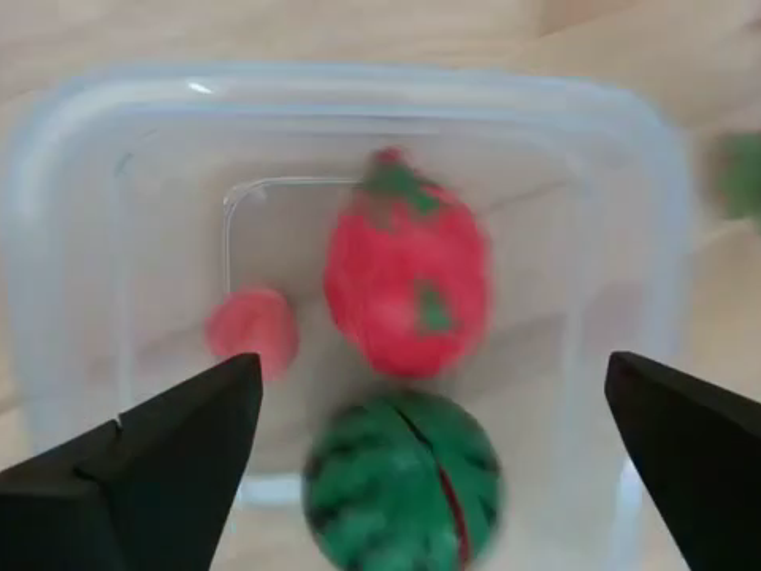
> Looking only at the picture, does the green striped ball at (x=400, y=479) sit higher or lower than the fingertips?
Lower.
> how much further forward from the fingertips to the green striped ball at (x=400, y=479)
Roughly 0.021 metres.
